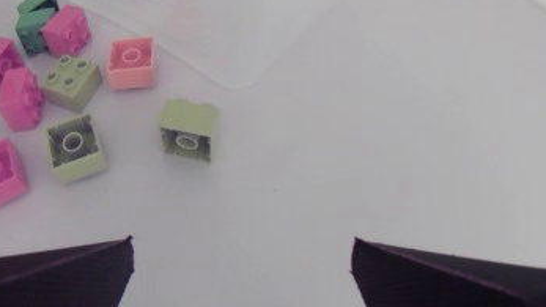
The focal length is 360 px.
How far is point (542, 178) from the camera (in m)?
0.23
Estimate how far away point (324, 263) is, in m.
0.19
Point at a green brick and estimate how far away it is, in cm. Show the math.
Pixel: (189, 118)
Edge pixels: (159, 124), (214, 134)
Apparent size = sqrt((214 - 159)^2 + (134 - 124)^2) = 56 px
Actual size: about 3.1 cm
Distance = focal length * actual size / apparent size = 360 * 3.1 / 56 = 19.9 cm
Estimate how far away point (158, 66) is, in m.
0.25
